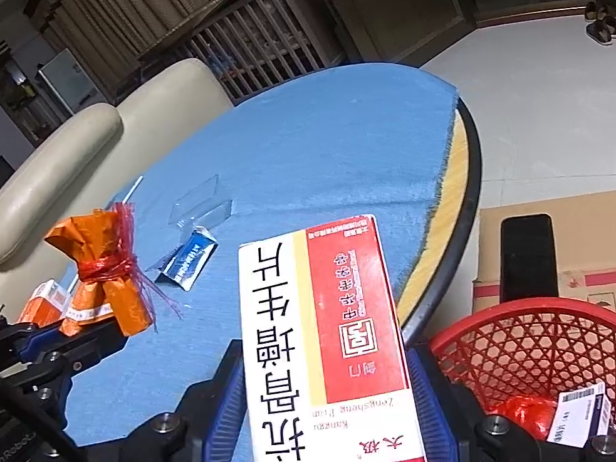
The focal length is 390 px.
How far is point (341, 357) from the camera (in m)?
0.100
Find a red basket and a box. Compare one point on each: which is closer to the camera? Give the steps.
Red basket: pixel (546, 347), depth ≈ 28.1 cm
Box: pixel (334, 426), depth ≈ 9.2 cm
Compare the depths: 9.2 < 28.1
Closer: box
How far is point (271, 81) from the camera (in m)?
2.362
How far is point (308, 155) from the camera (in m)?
0.502
